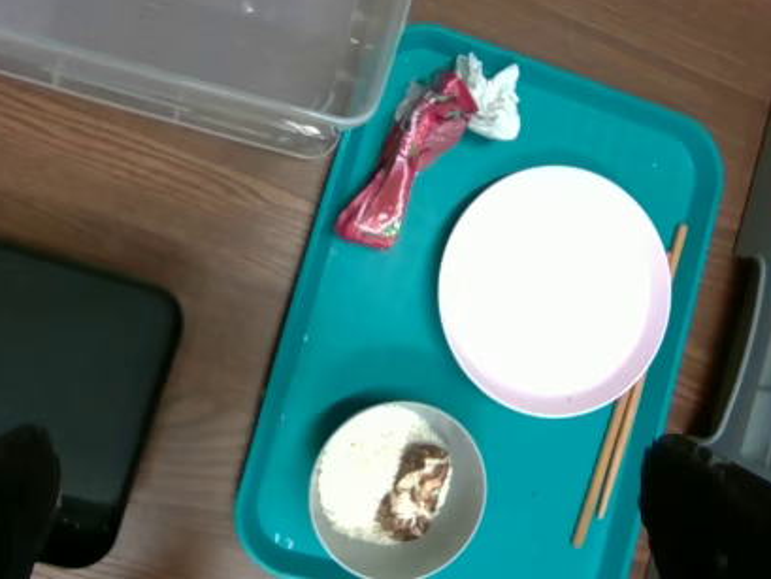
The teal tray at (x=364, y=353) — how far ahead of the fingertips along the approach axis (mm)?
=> about 299 mm
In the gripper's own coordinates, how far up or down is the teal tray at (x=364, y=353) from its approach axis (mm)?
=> down by 201 mm
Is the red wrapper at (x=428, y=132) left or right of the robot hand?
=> right
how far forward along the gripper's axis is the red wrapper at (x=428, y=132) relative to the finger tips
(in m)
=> about 0.343 m
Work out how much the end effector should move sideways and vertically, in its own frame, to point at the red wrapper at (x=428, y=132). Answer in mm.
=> right by 53 mm, down by 47 mm
